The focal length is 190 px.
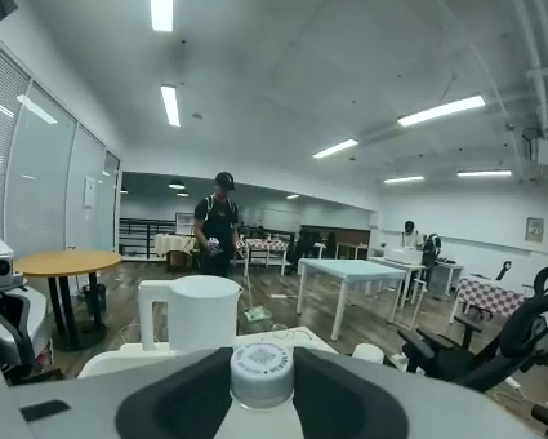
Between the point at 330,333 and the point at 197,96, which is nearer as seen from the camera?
the point at 330,333

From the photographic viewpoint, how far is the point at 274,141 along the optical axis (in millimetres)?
5302

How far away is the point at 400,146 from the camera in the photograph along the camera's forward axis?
14.608 ft

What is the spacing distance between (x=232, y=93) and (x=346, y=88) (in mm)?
2122

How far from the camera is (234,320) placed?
33.6cm

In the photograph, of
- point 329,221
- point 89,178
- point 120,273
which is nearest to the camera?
point 89,178

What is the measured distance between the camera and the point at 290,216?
600.6 centimetres

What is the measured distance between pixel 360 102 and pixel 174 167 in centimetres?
426.9

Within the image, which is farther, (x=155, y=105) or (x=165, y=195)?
(x=165, y=195)

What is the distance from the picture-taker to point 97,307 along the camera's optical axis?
1335 mm

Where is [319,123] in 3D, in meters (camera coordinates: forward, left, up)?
(4.435, -1.053, 2.262)

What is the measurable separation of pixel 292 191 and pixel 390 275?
150.71 inches

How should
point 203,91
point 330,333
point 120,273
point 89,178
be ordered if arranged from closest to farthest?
point 330,333
point 89,178
point 120,273
point 203,91

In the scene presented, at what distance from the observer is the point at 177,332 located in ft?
0.974

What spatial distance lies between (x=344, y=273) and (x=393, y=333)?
3.976 feet

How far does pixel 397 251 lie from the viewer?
317.7cm

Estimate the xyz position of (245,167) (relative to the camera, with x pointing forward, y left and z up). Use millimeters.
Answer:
(5114, 732, 1383)

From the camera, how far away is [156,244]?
3.481 metres

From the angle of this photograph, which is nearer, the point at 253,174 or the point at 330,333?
the point at 330,333

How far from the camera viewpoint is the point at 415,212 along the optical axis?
5.447 metres

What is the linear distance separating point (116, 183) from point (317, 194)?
17.306 ft

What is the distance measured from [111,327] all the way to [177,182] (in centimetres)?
471.9

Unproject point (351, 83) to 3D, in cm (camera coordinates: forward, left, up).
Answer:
(300.8, -131.6, 235.7)
